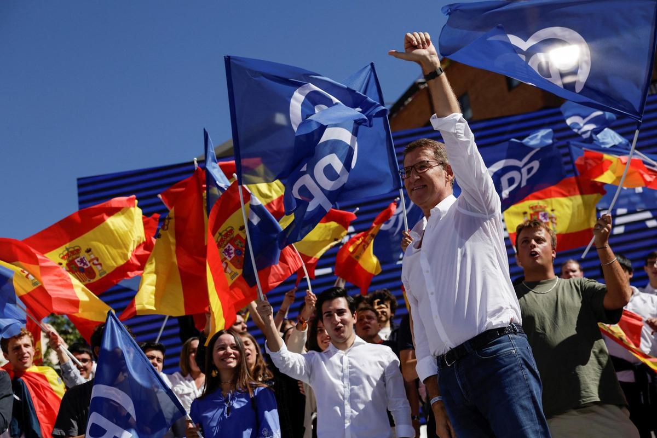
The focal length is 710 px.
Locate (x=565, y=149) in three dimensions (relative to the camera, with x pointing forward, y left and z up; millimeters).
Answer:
(13891, -4614, 1350)

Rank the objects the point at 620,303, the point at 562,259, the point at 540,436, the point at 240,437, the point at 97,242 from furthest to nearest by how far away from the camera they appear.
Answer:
the point at 562,259
the point at 97,242
the point at 240,437
the point at 620,303
the point at 540,436

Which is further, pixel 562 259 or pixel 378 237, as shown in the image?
pixel 562 259

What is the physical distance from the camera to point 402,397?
570 cm

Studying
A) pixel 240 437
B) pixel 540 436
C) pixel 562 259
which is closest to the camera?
pixel 540 436

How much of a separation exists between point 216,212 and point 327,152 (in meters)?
1.90

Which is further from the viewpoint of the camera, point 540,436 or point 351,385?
point 351,385

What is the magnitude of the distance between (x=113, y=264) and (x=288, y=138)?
3849 millimetres

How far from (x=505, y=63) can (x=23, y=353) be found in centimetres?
547

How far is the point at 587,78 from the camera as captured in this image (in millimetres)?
4598

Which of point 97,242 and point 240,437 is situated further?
point 97,242

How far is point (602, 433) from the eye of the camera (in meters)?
4.58

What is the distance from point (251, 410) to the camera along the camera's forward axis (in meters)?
5.79

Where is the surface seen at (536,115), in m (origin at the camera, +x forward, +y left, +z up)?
(14.52, -4.24, 2.10)

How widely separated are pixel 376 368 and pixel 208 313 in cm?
307

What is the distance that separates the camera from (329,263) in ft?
44.1

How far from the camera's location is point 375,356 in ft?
19.4

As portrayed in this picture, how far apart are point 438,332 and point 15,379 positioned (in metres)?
5.14

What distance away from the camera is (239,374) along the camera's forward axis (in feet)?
19.9

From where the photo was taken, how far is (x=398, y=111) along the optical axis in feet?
112

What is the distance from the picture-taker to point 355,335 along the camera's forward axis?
20.1 feet

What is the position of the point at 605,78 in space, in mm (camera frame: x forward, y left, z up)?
(4637, -1804, 917)

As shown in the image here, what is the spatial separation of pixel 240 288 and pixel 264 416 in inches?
58.3
